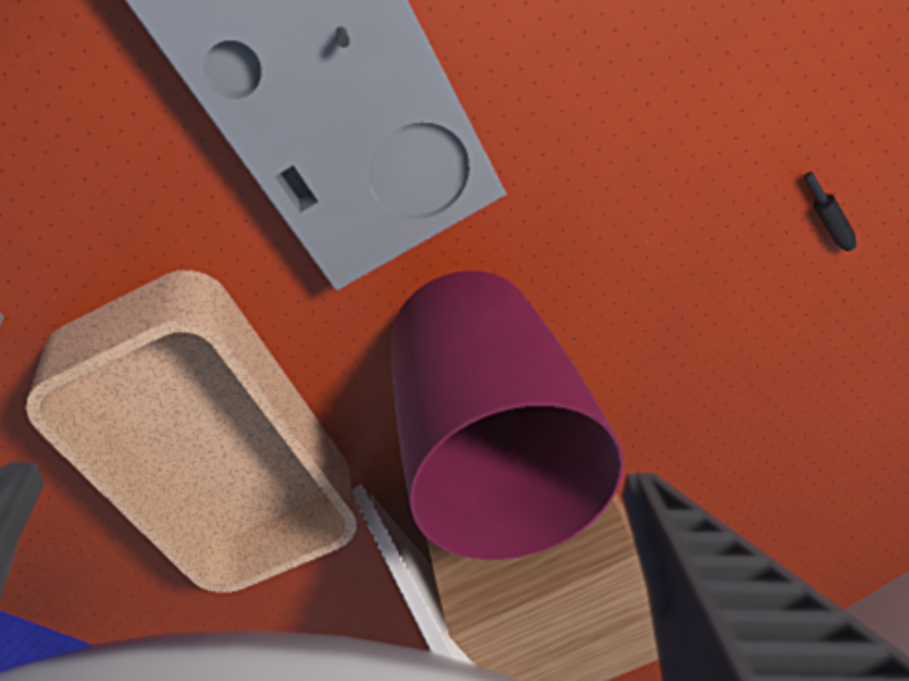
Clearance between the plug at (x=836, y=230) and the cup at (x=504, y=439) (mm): 126
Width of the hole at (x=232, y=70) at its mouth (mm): 20
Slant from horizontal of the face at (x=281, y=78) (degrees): 0
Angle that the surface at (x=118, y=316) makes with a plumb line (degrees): 0
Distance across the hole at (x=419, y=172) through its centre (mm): 39
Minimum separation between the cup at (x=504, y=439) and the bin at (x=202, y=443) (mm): 45
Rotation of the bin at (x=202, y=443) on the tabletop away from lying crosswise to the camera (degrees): 68
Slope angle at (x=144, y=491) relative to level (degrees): 90
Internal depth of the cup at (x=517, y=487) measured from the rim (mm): 97
